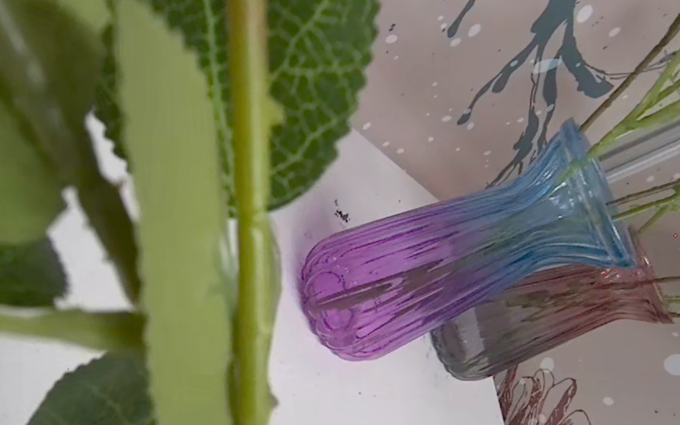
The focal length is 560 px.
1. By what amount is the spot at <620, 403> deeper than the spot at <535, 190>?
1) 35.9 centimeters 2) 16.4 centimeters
1)
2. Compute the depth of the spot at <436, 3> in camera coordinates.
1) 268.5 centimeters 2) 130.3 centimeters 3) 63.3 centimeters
3)
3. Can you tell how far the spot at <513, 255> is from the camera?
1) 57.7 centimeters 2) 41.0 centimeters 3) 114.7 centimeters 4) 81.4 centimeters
2)
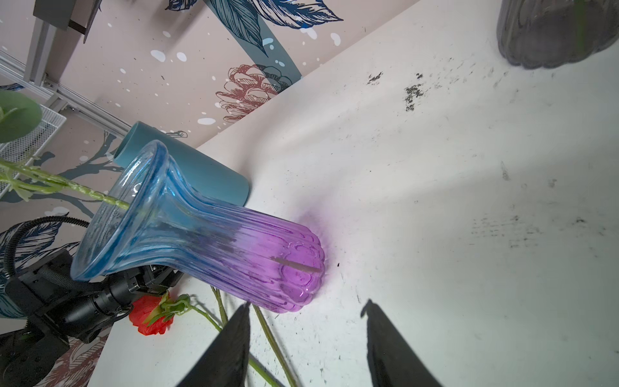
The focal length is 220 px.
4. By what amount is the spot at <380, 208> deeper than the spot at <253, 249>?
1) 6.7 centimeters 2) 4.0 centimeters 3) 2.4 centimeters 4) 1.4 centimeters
1)
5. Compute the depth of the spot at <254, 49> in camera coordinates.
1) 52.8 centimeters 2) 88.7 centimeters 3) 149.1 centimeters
1)
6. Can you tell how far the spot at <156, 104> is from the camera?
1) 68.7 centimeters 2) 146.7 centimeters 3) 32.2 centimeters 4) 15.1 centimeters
1)
